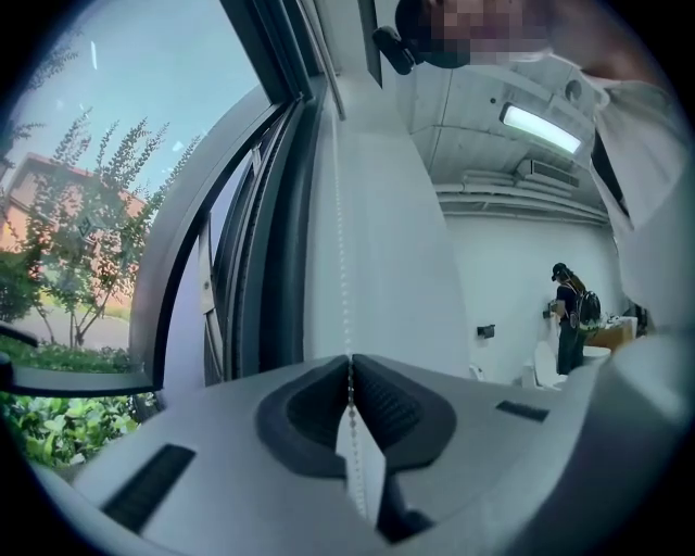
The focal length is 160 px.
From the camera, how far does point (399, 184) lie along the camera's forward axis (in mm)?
267

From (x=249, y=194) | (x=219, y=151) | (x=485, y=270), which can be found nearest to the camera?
(x=249, y=194)

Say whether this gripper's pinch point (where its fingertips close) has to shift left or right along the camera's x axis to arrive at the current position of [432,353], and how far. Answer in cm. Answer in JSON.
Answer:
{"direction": "right", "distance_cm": 10.3}

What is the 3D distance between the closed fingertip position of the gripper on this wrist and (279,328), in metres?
0.128

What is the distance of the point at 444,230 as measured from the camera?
22.9 cm

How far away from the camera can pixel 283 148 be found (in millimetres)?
250

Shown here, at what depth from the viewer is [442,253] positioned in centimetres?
22.1

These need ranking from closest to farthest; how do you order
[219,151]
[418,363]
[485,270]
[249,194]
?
[418,363], [249,194], [219,151], [485,270]

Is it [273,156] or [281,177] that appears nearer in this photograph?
[273,156]

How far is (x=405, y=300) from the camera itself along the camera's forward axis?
215 mm

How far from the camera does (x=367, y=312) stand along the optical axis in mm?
219

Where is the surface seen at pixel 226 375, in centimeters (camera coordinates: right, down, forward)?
(-13.6, 11.2, 14.0)

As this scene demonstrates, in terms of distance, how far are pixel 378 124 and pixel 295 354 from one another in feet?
1.775

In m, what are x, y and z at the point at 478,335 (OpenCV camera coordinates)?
(1.463, 0.674, 1.495)

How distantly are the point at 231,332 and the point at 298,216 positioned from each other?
185mm

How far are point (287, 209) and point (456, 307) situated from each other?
11.59 inches

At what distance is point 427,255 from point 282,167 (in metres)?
0.286

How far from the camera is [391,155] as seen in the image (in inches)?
11.47

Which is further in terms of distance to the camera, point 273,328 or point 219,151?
point 219,151

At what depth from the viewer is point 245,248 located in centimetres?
18.1

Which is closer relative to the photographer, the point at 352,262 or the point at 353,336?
the point at 353,336

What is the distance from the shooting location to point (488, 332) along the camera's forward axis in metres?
1.456

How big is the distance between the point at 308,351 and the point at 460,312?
218 millimetres

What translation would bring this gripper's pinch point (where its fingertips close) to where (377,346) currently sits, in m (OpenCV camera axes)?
(0.030, 0.042, 0.095)

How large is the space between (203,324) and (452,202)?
2.310 meters

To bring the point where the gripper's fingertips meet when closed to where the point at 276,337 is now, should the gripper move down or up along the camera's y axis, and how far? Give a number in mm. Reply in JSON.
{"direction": "down", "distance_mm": 25}

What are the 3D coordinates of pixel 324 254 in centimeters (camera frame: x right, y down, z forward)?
(-3.8, -3.3, 25.3)
